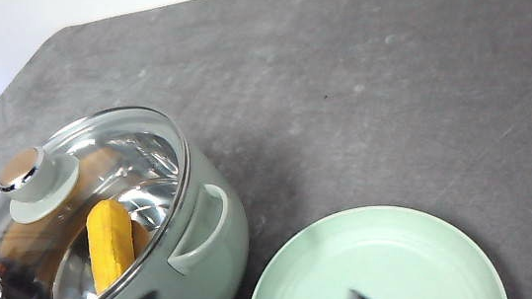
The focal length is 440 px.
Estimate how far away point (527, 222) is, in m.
0.359
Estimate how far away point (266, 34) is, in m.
0.681
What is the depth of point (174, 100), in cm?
68.5
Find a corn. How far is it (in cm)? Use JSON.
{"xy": [110, 244], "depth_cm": 42.1}
